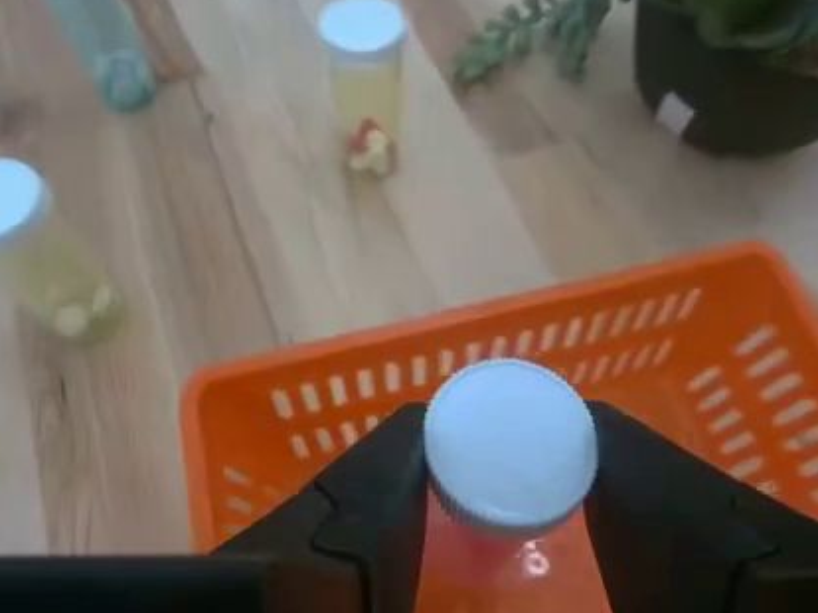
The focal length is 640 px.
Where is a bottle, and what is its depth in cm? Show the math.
Location: (105, 8)
Edges: (67, 40), (124, 4)
Size in the image = sqrt((124 - 67)^2 + (40 - 4)^2) = 67 px
Actual size: about 2.4 cm
Distance from the camera = focal length * actual size / size in the image = 640 * 2.4 / 67 = 22.9 cm
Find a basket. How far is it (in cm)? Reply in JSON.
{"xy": [688, 339], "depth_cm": 19.1}
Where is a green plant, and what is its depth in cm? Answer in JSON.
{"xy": [803, 8], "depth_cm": 18.1}
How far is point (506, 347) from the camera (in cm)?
16.7
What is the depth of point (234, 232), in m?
0.229
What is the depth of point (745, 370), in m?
0.179
